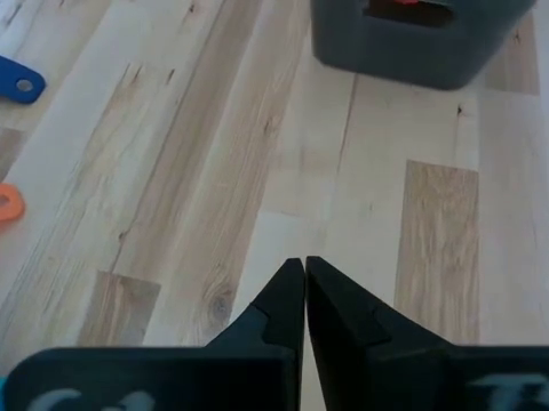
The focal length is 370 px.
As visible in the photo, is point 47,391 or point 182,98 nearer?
point 47,391

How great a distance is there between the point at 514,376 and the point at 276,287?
5.3 cm

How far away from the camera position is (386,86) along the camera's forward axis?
0.903ft

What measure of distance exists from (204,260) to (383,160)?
0.13 metres

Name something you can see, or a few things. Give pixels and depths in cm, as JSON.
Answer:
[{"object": "basket", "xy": [402, 57], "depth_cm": 25.8}]

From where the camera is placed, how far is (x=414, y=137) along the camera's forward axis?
0.835 feet

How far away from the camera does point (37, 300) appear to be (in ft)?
0.69

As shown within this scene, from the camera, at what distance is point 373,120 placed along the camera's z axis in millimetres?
262

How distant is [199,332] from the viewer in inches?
7.93

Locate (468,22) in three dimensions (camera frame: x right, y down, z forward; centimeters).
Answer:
(11.6, -11.0, 22.2)

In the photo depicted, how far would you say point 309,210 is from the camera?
232 mm

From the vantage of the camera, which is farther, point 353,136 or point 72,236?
point 353,136

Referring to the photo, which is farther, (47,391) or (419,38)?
(419,38)

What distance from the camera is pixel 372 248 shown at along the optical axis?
221 millimetres

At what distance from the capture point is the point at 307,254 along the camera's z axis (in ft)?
0.72

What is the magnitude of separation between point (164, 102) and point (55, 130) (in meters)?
0.08

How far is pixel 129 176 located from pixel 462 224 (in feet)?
0.70

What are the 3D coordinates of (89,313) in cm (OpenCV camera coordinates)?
(-10.5, 6.1, 20.7)
